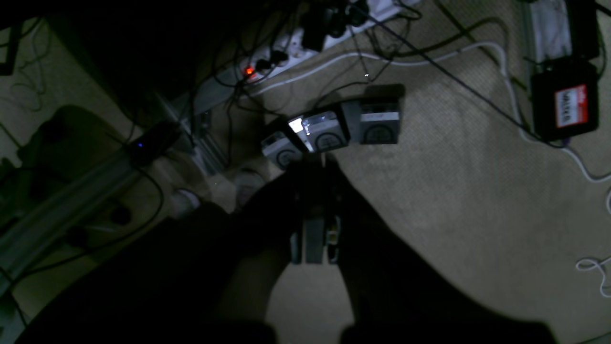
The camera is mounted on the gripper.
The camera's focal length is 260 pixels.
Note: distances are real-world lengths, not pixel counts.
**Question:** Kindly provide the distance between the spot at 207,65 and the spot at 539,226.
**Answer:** ~900mm

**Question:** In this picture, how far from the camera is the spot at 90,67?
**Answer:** I'd say 674mm.

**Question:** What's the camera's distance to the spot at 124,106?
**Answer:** Depth: 724mm.

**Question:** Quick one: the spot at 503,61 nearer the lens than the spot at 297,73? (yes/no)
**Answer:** yes

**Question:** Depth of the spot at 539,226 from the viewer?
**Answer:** It's 651mm away.

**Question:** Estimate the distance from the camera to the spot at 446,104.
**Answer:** Looks like 547mm.

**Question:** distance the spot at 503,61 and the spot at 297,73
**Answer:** 404mm

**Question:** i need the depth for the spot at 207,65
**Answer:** It's roughly 587mm from the lens.

